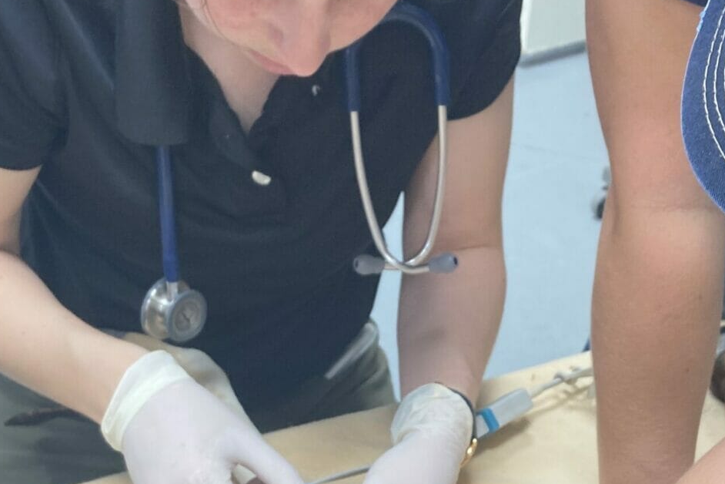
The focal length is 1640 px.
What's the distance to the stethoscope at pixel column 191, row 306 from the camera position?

0.872 m

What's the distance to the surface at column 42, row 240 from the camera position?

0.957 m

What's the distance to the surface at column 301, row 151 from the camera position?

0.870 m

